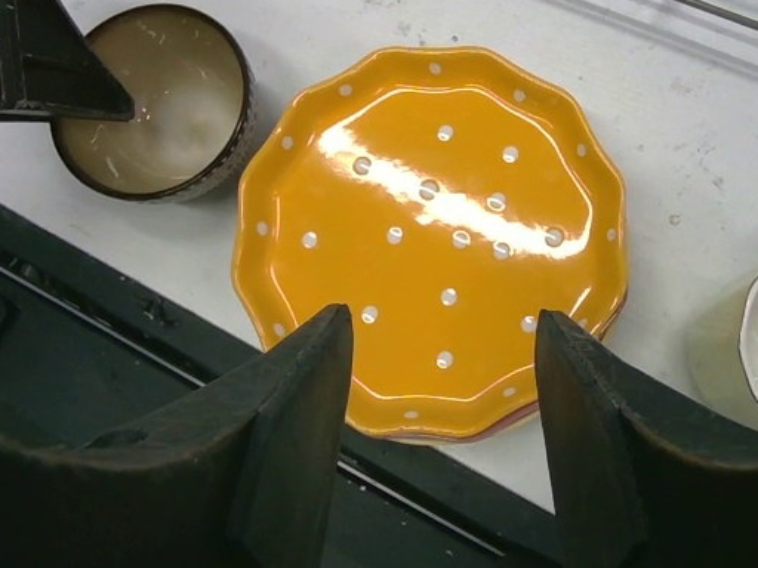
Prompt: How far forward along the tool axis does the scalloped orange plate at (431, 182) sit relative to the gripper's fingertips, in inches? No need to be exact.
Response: 6

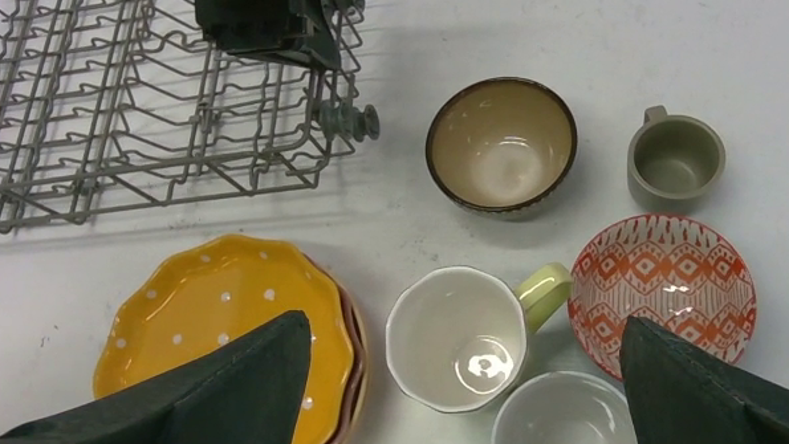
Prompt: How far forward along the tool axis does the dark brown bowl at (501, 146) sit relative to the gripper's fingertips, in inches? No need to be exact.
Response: 11

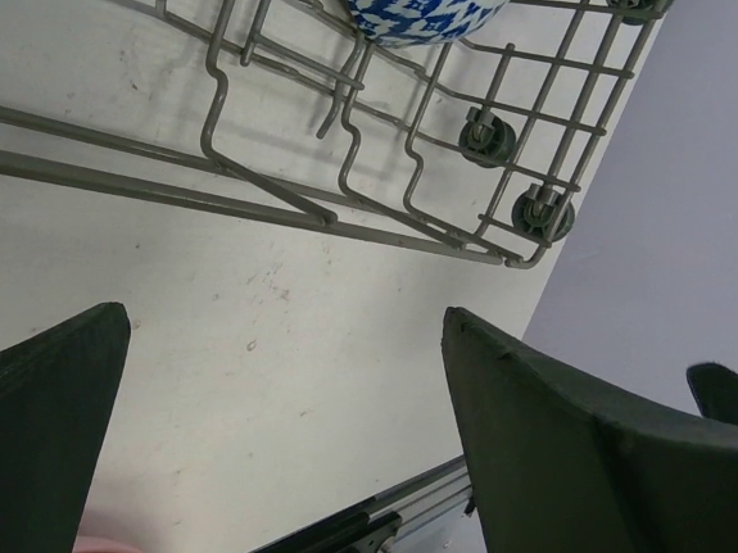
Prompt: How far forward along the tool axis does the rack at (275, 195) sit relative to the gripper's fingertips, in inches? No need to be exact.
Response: 4

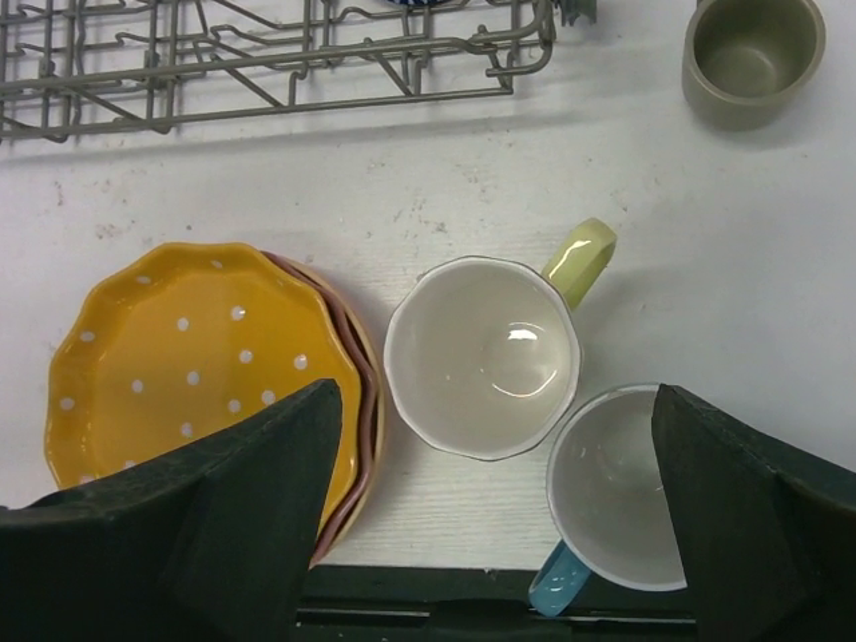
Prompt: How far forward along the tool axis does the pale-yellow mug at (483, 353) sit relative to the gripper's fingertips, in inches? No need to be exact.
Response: 3

